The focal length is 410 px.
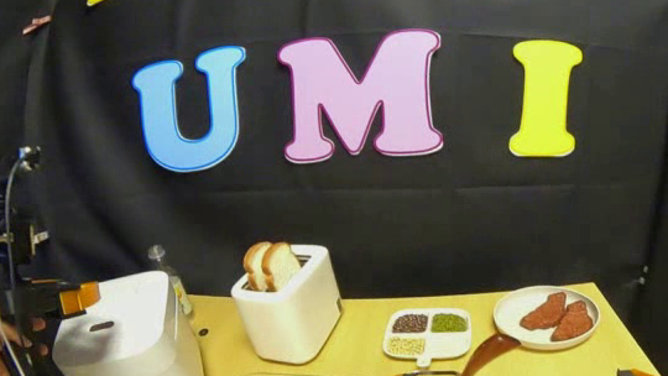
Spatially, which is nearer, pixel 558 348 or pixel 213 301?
pixel 558 348

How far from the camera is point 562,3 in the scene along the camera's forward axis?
0.724 meters

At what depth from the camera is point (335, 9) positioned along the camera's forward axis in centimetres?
82.7

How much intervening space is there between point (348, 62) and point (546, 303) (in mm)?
702

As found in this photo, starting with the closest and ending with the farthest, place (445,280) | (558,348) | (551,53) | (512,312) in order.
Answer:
(558,348) < (512,312) < (551,53) < (445,280)

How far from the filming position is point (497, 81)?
0.792 metres

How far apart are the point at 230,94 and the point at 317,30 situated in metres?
0.255

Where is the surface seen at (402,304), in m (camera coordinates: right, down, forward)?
(0.130, 0.273, 0.791)

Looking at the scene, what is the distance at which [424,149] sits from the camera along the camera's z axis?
33.70 inches

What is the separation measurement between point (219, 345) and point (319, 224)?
39.3 cm

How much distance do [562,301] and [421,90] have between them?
1.893ft

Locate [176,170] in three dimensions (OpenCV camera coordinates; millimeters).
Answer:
(-421, -53, 976)

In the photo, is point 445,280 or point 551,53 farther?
point 445,280

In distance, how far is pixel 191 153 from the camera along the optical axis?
3.145ft

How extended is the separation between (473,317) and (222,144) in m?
0.707

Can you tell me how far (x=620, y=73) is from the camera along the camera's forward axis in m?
0.727

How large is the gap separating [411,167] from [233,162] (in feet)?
1.404

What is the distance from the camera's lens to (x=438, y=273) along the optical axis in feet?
3.014

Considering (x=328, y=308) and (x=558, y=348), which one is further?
(x=328, y=308)

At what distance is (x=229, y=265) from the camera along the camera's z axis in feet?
3.318

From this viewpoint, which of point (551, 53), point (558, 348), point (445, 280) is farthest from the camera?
point (445, 280)

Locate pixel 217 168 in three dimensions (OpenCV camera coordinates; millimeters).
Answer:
(-296, -53, 958)

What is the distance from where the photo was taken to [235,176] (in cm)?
95.4
